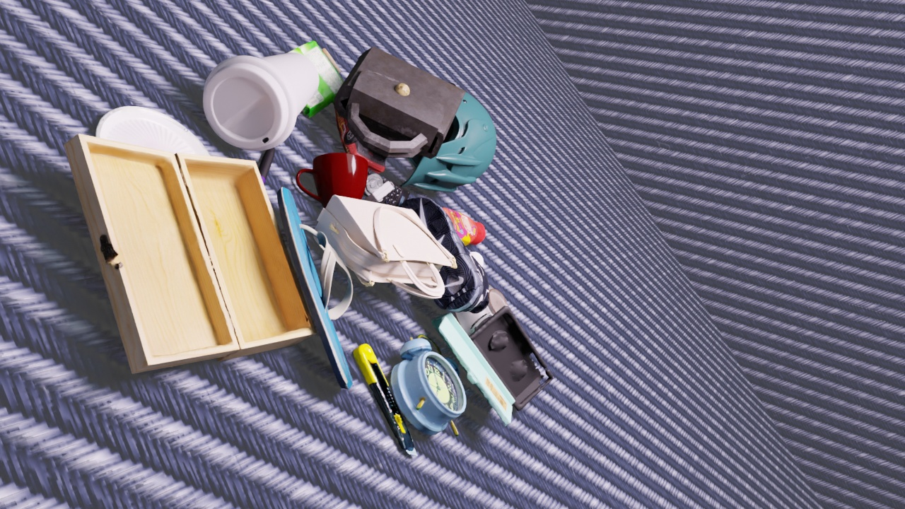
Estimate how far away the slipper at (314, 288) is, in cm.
86.5
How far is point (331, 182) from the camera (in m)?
0.973
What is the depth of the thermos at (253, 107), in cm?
97.6
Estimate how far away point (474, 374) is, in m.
1.020
